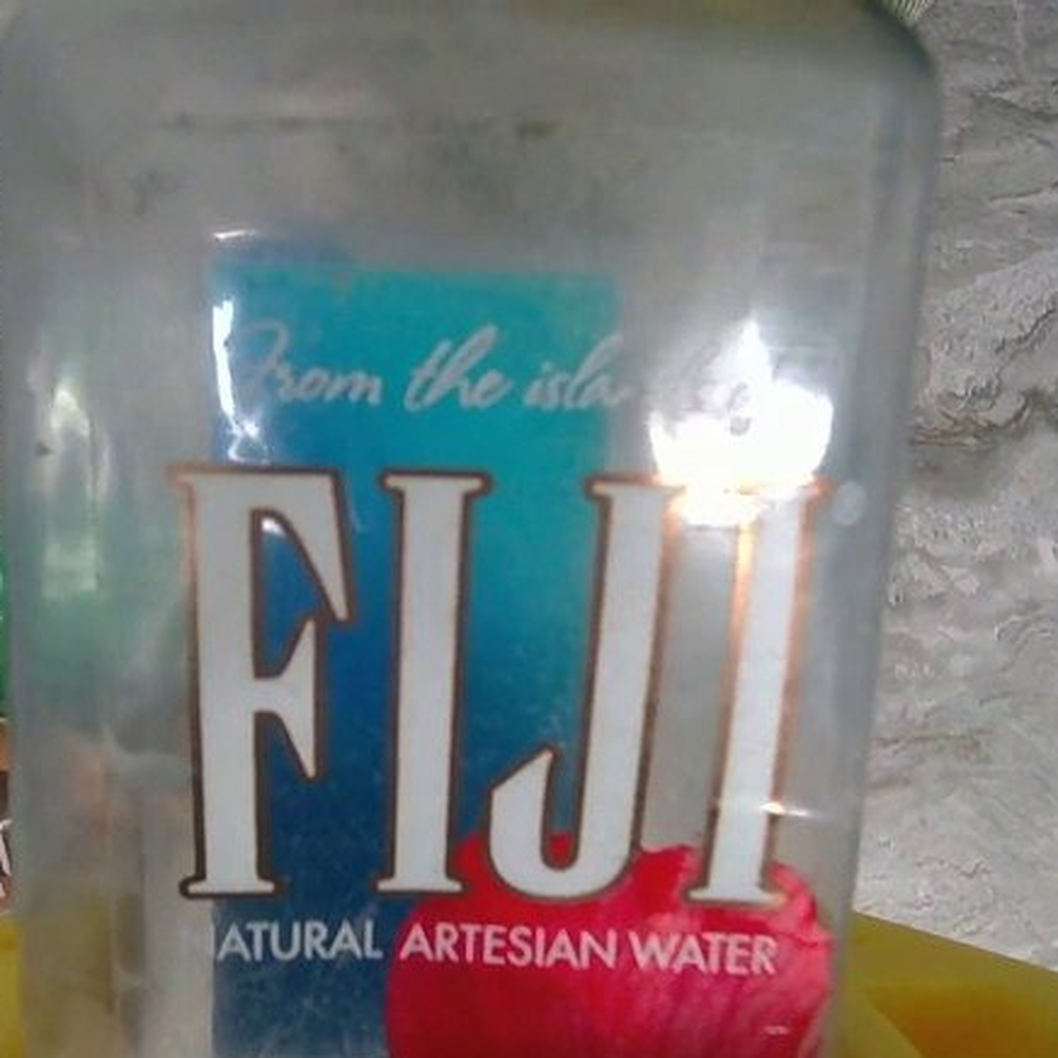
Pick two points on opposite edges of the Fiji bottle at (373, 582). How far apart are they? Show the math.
Real size ≈ 5.3 cm
Edges: (10, 582), (882, 582)
Apparent size = 882 - 10 = 872 px
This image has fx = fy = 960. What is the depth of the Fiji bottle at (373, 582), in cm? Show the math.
Depth = focal length × real size / apparent size = 960 × 5.3 / 872 = 5.8 cm
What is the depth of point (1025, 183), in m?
0.482
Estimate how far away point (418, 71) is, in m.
0.053
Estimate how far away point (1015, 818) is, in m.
0.364
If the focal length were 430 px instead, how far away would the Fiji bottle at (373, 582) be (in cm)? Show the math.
Depth = focal length × real size / apparent size = 430 × 5.3 / 872 = 2.6 cm
